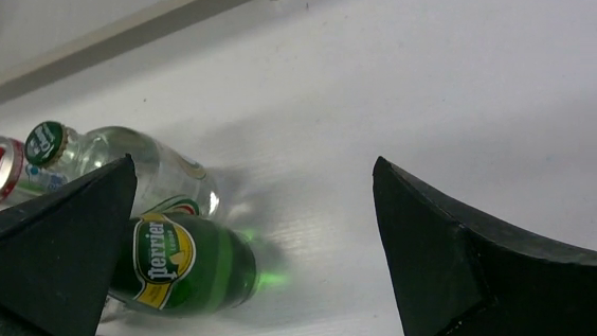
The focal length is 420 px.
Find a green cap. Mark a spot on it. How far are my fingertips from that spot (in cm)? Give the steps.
Where the fingertips would meet: pixel (252, 171), depth ≈ 14.9 cm
Green cap: pixel (44, 143), depth ≈ 22.9 cm
Ahead = object depth - fingertip depth = 22.9 - 14.9 = 8.0 cm
Right of the fingertips ≈ -11.7 cm
Down from the fingertips ≈ -0.5 cm
Straight-line distance = √(ahead² + right² + down²) = √(8.0² + (-11.7)² + (-0.5)²) = 14.2 cm
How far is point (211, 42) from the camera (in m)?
0.439
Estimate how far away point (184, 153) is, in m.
0.399
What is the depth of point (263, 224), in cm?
34.3
